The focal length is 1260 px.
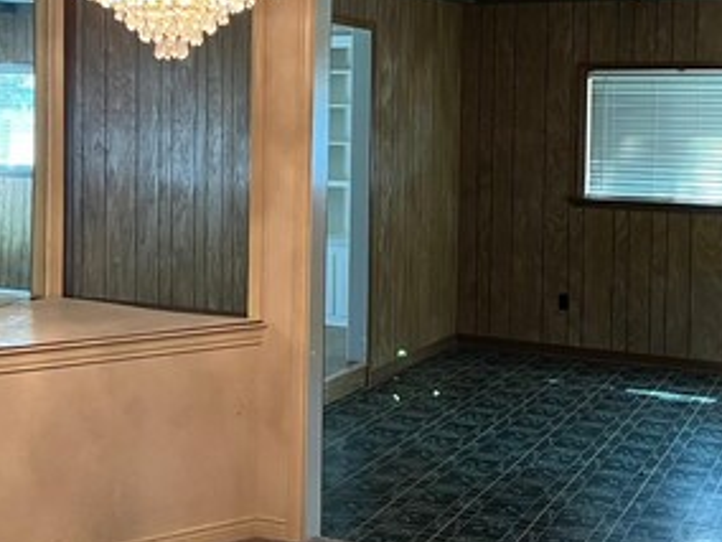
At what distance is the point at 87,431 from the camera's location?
4140mm

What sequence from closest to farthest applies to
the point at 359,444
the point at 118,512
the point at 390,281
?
the point at 118,512, the point at 359,444, the point at 390,281

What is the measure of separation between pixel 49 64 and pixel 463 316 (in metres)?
4.86

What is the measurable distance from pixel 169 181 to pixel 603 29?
4.24 m

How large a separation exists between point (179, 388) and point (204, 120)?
1158mm

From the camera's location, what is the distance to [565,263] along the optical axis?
859 cm

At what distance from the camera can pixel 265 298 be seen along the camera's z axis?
4.49 metres

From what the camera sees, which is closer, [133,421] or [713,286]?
[133,421]

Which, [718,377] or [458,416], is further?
[718,377]

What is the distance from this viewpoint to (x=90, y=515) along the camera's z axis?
4.17m

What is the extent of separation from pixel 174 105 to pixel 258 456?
4.83ft

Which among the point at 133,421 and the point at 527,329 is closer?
the point at 133,421

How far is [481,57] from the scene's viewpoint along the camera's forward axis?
8714mm

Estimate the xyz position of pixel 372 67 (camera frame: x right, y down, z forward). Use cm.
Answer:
(6, -118, 726)

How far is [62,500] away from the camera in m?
4.10

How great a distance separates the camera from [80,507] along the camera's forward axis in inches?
163

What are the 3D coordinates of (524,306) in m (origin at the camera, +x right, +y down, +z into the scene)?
(1.10, 0.23, 8.70)

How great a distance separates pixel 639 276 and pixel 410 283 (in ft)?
5.07

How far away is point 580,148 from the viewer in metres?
8.50

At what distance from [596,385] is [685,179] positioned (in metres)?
1.57

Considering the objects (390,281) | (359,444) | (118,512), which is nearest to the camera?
(118,512)

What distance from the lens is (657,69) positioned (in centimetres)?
828

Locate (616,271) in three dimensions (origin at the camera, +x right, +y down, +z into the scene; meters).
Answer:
(1.67, -0.01, 8.47)
